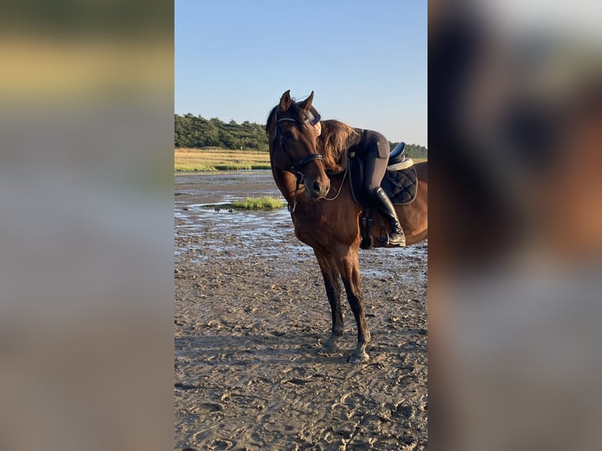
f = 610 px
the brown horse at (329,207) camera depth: 177.9 inches.
